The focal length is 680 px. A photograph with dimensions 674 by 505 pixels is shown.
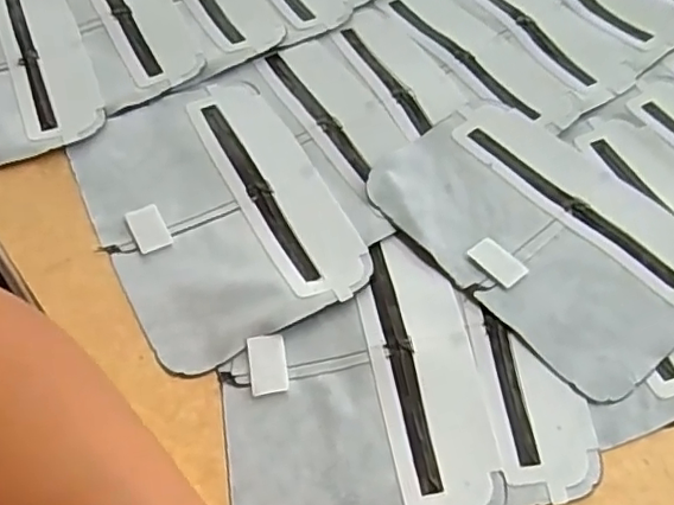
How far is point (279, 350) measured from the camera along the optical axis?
1.163 ft

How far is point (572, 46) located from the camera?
48.8 cm

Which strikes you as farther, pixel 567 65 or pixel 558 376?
pixel 567 65

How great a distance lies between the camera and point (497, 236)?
390 millimetres

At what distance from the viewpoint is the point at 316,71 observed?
0.47m

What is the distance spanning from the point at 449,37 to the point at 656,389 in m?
0.28

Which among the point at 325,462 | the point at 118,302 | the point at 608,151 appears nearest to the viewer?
the point at 325,462

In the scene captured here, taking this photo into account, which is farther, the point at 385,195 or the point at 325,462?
the point at 385,195

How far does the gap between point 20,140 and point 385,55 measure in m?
0.25

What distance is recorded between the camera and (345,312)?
14.49 inches

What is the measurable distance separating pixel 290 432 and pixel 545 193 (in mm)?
211

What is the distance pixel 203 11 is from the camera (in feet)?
1.63

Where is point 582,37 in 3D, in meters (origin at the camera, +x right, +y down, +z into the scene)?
(0.180, -0.158, 0.492)

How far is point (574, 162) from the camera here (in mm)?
429

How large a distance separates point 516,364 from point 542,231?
0.284 ft

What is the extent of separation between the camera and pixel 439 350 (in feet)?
1.16

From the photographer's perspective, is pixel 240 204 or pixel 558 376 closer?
pixel 558 376

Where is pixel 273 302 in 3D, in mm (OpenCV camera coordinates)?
(-34, 27, 364)

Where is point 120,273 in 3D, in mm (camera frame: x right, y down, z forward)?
(-121, 12, 382)

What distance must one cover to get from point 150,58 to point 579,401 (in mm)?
350

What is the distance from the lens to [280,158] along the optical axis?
1.391 feet

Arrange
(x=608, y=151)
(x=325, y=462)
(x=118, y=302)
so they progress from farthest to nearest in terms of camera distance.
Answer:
(x=608, y=151) > (x=118, y=302) > (x=325, y=462)

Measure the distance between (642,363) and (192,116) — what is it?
0.31m
